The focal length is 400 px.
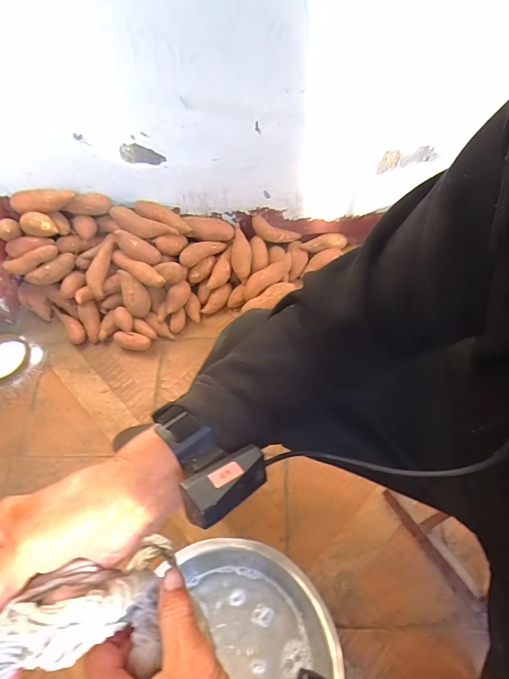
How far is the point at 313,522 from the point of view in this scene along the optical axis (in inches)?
31.36

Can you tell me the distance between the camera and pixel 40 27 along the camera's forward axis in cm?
71.8

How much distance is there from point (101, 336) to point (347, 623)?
0.823 m

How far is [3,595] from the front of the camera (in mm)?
259

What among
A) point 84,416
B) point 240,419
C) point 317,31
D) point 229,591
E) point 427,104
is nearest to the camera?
point 240,419

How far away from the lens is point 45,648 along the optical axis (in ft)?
0.813

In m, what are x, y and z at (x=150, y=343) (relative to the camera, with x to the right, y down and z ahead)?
(-0.261, 0.010, 1.002)

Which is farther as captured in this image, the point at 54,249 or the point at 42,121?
the point at 54,249

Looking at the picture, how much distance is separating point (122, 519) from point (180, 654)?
0.318 ft

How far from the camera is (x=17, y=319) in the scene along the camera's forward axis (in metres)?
1.068

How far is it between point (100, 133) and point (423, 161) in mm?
742

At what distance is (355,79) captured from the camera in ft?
2.507

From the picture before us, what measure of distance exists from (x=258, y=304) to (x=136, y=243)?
0.340 meters

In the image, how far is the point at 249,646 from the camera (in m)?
0.677

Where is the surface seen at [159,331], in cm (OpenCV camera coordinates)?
(-24.4, -2.0, 102.6)

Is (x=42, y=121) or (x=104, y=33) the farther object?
(x=42, y=121)

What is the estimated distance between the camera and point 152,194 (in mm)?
1029

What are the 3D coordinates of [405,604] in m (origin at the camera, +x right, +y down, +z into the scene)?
(0.272, 0.479, 0.719)

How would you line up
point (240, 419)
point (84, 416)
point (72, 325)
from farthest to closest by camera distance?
1. point (72, 325)
2. point (84, 416)
3. point (240, 419)

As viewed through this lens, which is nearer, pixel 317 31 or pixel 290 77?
pixel 317 31

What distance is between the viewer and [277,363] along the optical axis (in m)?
0.338

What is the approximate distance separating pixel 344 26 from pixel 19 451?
103.6 cm

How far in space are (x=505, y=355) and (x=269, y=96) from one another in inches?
29.76
